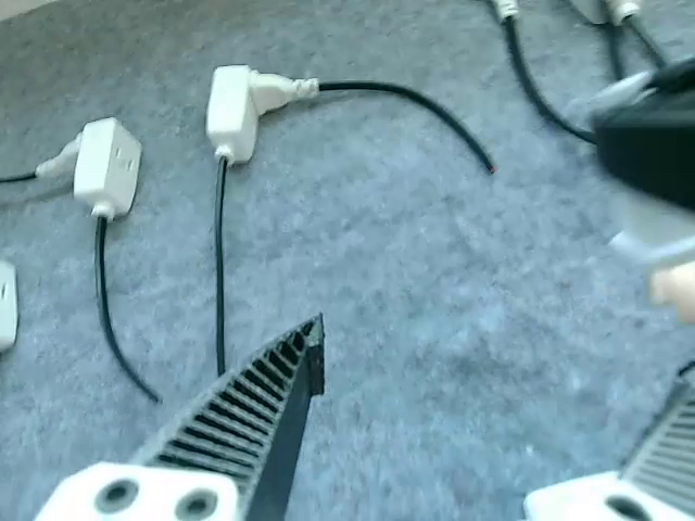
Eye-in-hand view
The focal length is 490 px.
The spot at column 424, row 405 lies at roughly 7.9 inches from the camera.
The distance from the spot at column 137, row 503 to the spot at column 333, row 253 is 6.9 inches.
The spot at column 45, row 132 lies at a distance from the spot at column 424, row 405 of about 12.0 inches.
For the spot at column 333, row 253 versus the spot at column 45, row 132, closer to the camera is the spot at column 333, row 253.
